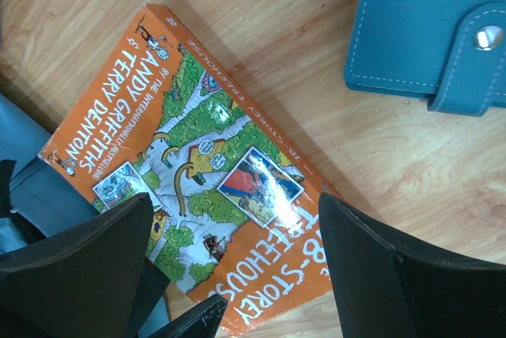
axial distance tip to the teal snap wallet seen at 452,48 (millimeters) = 40
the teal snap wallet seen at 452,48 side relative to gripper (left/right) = right
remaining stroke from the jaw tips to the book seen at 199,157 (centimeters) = 4
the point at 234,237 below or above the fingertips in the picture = below
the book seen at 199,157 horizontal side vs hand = left
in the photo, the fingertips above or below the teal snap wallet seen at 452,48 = below
